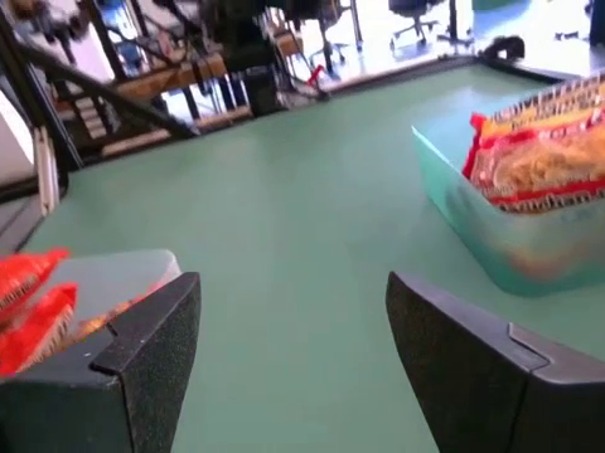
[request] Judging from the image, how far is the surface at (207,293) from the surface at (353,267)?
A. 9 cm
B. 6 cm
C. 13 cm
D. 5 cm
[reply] C. 13 cm
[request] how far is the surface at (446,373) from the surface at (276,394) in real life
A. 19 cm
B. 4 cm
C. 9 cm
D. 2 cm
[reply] A. 19 cm
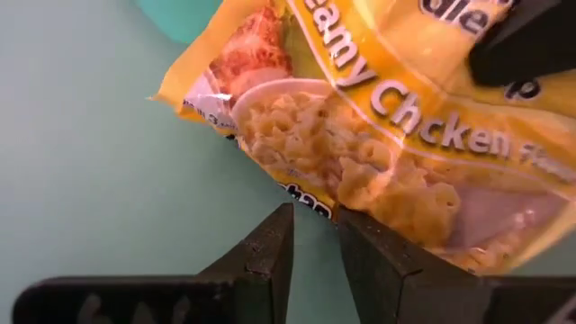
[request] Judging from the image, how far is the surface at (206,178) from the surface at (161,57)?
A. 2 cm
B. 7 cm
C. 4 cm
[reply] B. 7 cm
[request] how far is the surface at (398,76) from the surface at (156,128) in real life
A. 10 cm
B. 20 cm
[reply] A. 10 cm
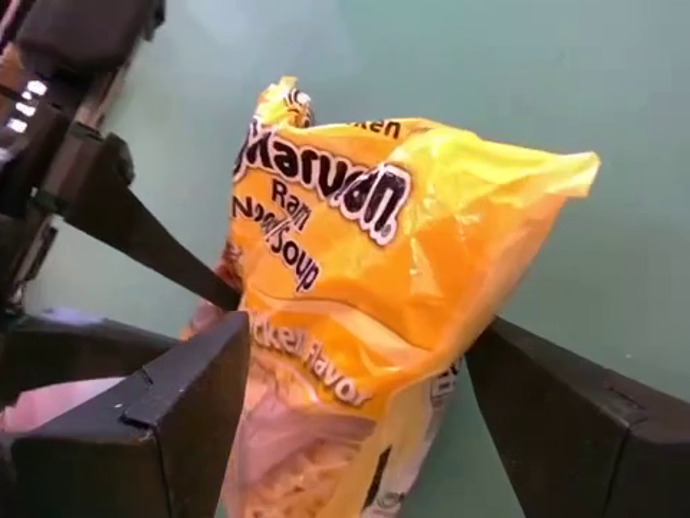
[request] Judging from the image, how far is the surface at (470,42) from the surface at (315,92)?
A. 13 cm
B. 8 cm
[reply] B. 8 cm
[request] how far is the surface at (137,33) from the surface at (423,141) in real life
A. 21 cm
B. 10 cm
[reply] B. 10 cm
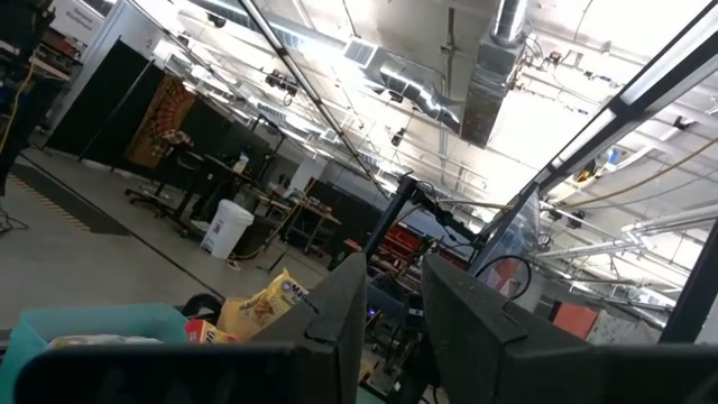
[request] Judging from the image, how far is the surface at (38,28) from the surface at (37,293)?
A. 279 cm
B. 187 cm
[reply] B. 187 cm
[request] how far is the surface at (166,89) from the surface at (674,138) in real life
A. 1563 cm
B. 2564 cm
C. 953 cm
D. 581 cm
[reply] D. 581 cm
